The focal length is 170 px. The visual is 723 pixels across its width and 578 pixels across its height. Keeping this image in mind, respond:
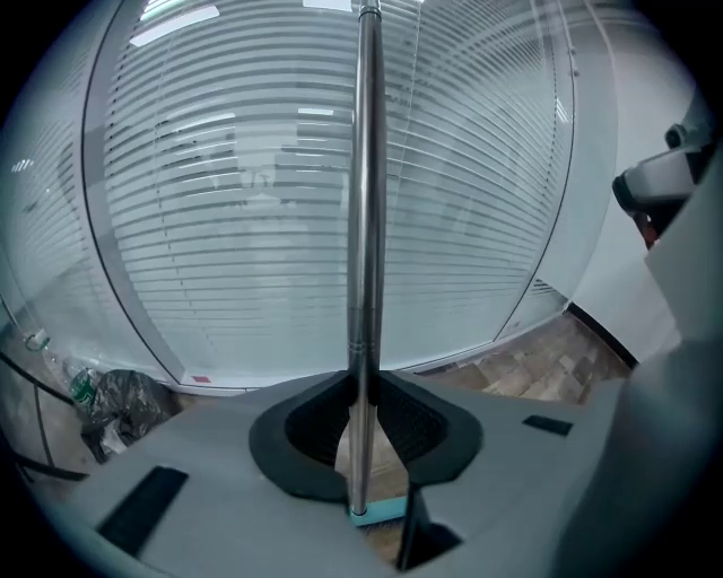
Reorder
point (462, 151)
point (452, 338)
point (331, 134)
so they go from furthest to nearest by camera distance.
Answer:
point (452, 338), point (462, 151), point (331, 134)

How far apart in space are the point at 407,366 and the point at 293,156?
584 millimetres

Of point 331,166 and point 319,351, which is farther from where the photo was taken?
point 319,351

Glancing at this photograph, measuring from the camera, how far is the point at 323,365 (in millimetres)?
420

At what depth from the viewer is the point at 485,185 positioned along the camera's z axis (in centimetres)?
27.7

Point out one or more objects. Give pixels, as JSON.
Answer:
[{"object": "silver broom pole", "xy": [365, 227]}]

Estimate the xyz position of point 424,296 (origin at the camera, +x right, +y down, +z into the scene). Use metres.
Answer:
(0.143, 0.018, 0.383)

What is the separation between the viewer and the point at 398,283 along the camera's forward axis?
13.69 inches

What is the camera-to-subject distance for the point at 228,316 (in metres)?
0.286

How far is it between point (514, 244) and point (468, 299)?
21.1 centimetres

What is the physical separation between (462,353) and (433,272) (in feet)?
1.362

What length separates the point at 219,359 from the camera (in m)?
0.333

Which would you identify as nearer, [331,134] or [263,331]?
[331,134]

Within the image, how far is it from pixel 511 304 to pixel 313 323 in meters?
0.678

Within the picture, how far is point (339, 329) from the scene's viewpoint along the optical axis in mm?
370

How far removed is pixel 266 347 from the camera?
347mm

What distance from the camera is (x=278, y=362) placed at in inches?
14.96

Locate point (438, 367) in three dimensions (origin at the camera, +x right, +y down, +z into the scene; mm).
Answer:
(274, 284, 552)
